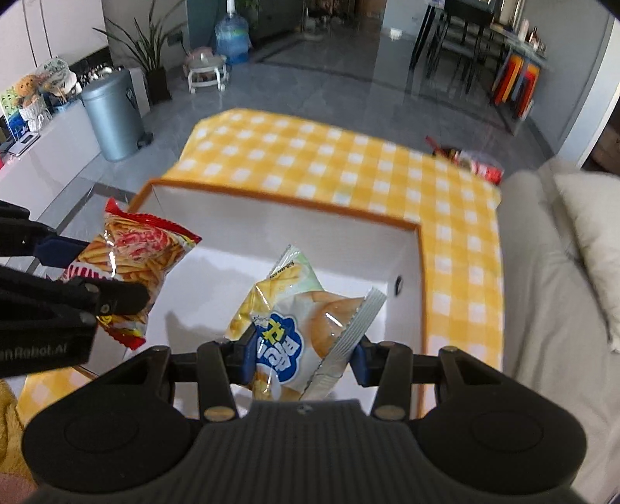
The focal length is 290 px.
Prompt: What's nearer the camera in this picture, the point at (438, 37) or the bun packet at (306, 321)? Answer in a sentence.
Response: In this photo, of the point at (438, 37) and the bun packet at (306, 321), the one closer to the camera is the bun packet at (306, 321).

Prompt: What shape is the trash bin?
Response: cylindrical

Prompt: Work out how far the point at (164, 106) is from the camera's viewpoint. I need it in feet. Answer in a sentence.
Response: From the viewpoint of this photo, the point at (164, 106) is 5 ft away.

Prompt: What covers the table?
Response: tablecloth

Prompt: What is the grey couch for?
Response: sitting or lounging

